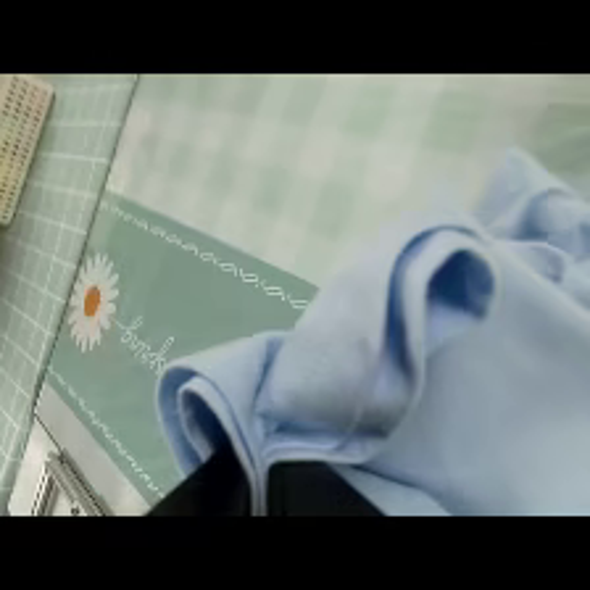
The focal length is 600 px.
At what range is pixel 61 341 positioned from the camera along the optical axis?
0.811 metres

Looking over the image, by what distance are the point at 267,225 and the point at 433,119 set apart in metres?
0.167

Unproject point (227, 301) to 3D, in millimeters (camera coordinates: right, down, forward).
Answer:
(-26, -24, 550)

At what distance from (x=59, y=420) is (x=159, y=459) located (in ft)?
0.806

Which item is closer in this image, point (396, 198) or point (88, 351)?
point (396, 198)

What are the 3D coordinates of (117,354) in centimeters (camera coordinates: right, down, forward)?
(-15.9, 3.0, 69.3)

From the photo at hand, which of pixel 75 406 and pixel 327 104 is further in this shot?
pixel 75 406

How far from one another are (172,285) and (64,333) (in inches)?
10.12

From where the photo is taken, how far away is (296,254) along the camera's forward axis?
1.609ft

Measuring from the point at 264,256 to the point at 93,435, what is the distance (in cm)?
33.3

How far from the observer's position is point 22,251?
3.153 feet

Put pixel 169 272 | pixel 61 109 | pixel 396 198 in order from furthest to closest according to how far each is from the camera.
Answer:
pixel 61 109 → pixel 169 272 → pixel 396 198

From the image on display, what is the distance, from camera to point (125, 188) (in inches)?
28.68

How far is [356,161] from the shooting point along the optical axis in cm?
45.3

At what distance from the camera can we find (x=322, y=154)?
1.583 feet

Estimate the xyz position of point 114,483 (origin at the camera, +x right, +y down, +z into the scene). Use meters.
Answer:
(-0.154, 0.170, 0.659)

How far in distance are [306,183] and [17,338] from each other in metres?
0.609

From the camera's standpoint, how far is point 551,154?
342 millimetres

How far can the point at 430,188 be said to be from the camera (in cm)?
40.0

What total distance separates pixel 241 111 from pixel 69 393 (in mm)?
416

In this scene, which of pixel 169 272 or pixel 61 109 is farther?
pixel 61 109

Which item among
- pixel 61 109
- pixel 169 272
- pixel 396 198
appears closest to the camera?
pixel 396 198

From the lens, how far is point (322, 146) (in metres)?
0.484
